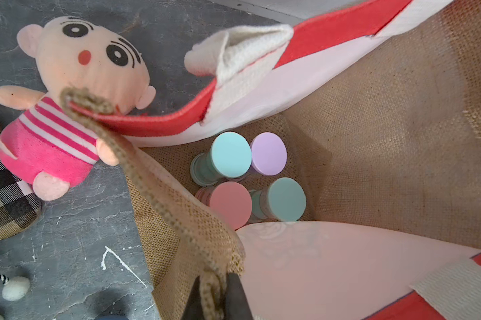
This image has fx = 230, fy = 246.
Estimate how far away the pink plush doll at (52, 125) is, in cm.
22.6
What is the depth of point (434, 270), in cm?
16.6
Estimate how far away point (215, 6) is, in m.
0.38
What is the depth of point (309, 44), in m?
0.13
